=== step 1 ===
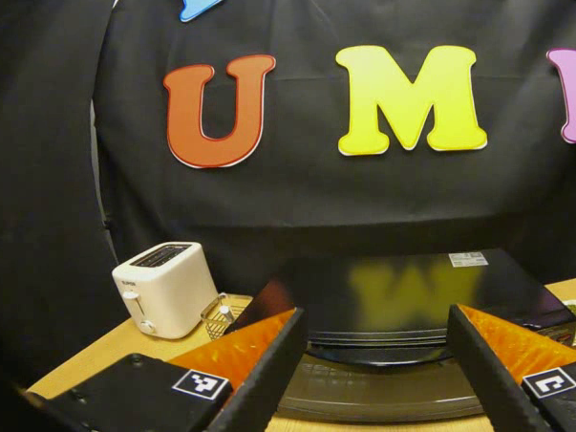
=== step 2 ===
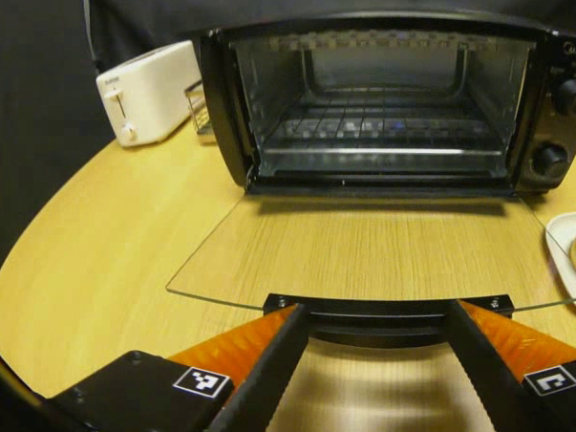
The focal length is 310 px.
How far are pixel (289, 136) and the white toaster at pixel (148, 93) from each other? 0.267 m.
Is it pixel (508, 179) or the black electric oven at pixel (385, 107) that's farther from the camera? The black electric oven at pixel (385, 107).
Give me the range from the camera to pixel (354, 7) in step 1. 0.528 m.
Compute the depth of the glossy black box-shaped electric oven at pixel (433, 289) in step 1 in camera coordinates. 0.283 m.
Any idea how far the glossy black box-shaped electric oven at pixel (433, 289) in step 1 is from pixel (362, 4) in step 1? 0.676 m.
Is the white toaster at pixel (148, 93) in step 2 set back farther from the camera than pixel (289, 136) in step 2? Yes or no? Yes.
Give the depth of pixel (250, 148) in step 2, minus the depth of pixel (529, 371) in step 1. 0.208 m.
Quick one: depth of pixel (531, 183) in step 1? 0.497 m.
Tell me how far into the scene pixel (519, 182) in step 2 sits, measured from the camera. 0.210 m.
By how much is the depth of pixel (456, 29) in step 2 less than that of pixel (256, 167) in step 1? 0.499 m.
